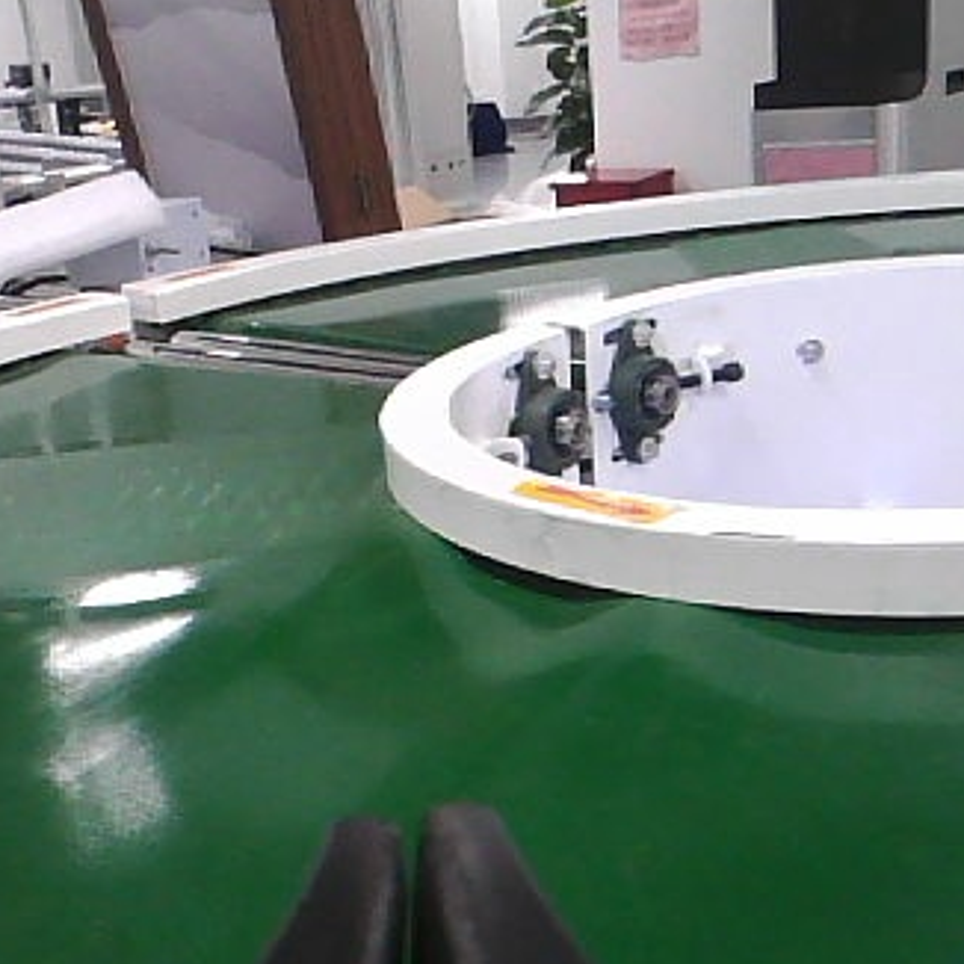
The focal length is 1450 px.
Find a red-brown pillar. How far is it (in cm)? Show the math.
Location: (326, 51)
Endpoints: (284, 73), (368, 55)
Size in pixels = sqrt((368 - 284)^2 + (73 - 55)^2) = 86 px
Real size: about 12.0 cm
Depth = focal length * real size / size in pixels = 1450 * 12.0 / 86 = 202.3 cm
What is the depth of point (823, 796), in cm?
46.9
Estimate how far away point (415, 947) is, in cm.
9.7
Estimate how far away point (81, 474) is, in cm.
93.3
